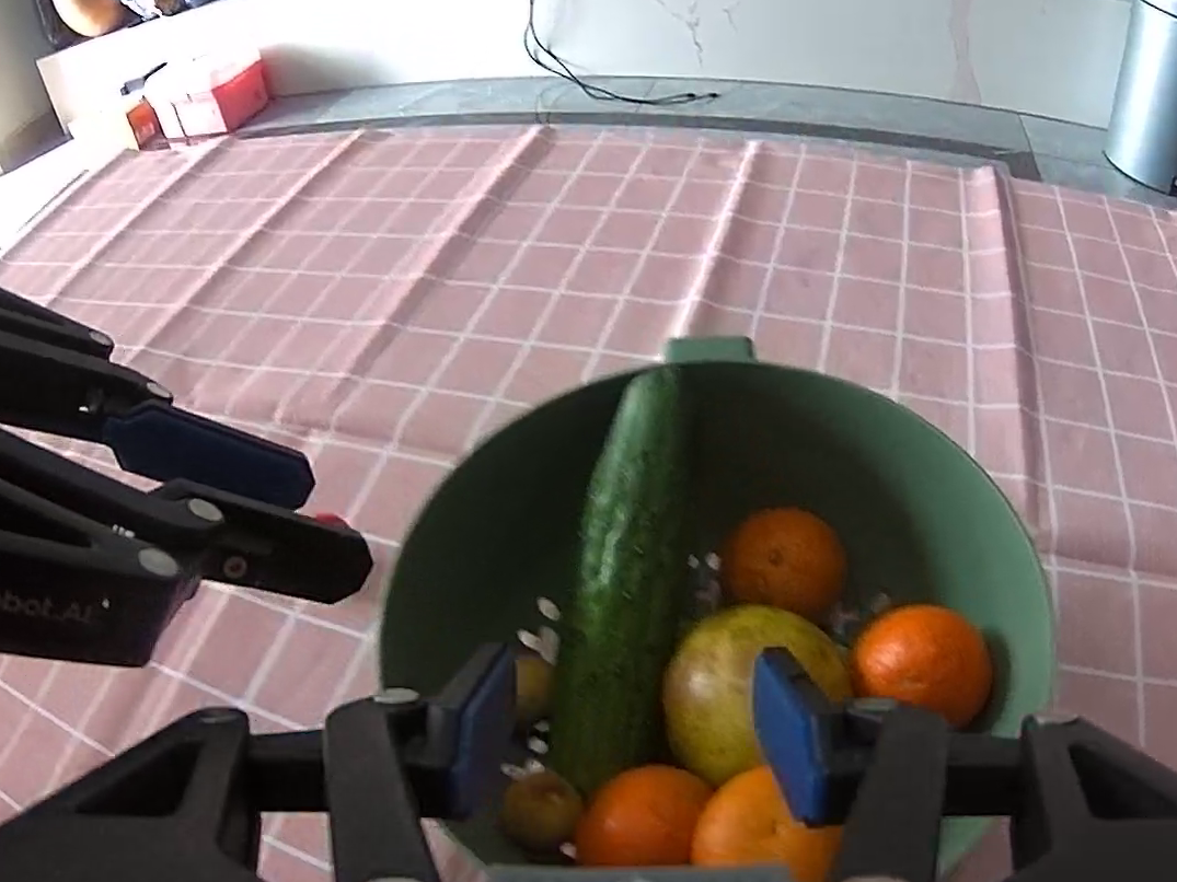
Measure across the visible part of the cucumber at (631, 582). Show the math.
Actual size ≈ 3.8 cm
Edge pixels: (575, 573), (691, 593)
Size in pixels = √((691 − 575)² + (593 − 573)²) = 118 px
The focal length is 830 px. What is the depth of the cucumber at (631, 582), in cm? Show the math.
Distance = focal length × actual size ÷ size in pixels = 830 × 3.8 ÷ 118 = 26.7 cm
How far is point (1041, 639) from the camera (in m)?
0.20
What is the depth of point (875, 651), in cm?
23.1
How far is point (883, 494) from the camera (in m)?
0.28
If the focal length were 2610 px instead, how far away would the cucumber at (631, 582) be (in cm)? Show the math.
Distance = focal length × actual size ÷ size in pixels = 2610 × 3.8 ÷ 118 = 84.1 cm
